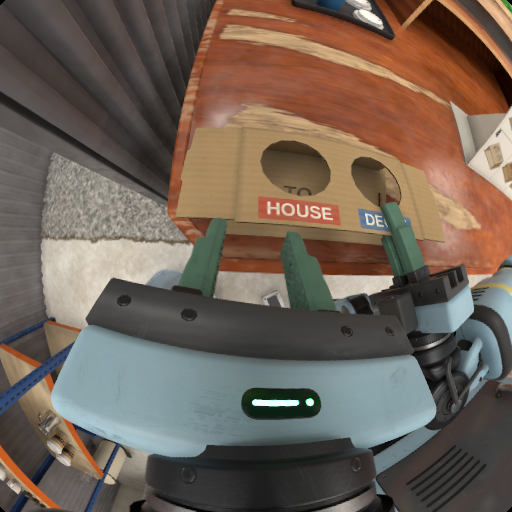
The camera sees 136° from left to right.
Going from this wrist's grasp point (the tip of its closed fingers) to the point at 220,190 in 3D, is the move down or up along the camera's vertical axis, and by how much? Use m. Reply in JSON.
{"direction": "up", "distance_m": 0.043}

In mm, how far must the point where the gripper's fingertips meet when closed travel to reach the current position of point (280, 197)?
54

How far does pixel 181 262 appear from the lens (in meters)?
1.023

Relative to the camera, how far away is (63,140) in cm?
13.8

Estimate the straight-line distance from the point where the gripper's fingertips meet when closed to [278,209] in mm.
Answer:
43

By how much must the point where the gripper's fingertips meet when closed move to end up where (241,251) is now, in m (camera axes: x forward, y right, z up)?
(0.118, -0.017, -0.008)

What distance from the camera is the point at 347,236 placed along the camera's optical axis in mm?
281

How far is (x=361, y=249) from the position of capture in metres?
0.287

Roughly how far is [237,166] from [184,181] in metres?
0.051

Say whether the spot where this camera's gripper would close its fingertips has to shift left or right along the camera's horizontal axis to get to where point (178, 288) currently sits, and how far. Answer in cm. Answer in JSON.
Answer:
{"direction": "left", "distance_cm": 2.8}

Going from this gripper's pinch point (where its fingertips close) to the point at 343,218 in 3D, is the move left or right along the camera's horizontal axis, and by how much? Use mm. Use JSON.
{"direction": "right", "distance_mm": 82}

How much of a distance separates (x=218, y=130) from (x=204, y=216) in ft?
0.343

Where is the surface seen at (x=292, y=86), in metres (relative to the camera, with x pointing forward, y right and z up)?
(0.259, 0.056, 0.262)

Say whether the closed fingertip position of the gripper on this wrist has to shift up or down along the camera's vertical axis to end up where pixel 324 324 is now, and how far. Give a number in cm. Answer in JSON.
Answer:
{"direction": "down", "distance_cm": 3.6}

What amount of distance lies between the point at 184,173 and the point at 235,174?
47 mm

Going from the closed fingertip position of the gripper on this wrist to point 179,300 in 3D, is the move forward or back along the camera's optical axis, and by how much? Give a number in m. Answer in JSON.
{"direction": "back", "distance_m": 0.091}

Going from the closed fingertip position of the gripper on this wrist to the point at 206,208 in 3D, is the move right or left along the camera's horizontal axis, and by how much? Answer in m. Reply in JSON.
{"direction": "left", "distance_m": 0.040}

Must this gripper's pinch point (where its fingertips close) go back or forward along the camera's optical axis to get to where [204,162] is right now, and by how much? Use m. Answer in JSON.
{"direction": "forward", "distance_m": 0.034}

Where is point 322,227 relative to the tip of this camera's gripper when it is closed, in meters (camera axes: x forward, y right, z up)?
(0.029, 0.059, 0.011)

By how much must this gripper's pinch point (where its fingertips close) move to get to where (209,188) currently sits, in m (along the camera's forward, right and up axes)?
(0.027, -0.040, 0.045)
